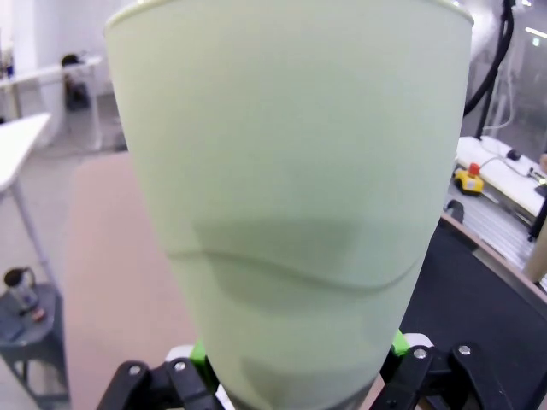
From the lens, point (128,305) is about 29.9 centimeters away.
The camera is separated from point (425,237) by 7.4 centimeters.
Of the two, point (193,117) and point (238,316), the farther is point (238,316).
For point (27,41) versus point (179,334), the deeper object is point (27,41).
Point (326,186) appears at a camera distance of 5.7 centimeters.
